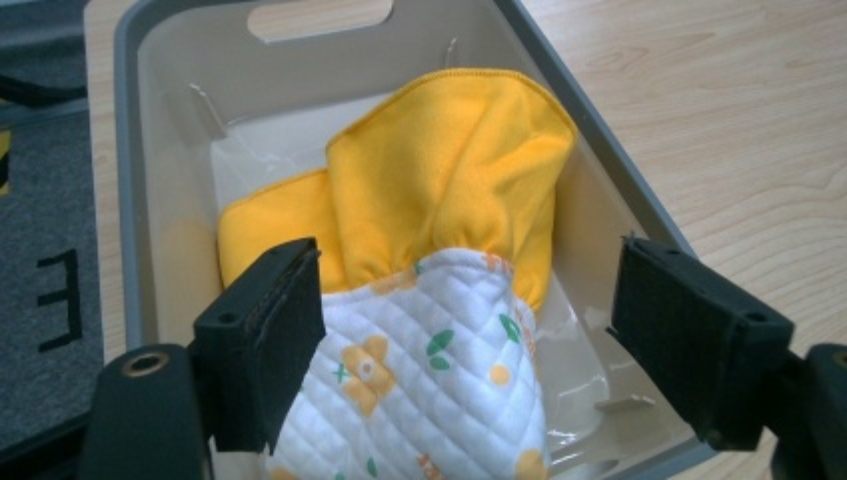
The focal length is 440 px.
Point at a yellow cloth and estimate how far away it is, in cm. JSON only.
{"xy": [436, 179], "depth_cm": 16.3}
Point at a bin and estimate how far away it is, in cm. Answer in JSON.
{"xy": [234, 99], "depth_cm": 26.6}
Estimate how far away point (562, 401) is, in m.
0.217
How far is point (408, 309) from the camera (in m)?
0.170
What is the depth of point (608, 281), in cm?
20.6
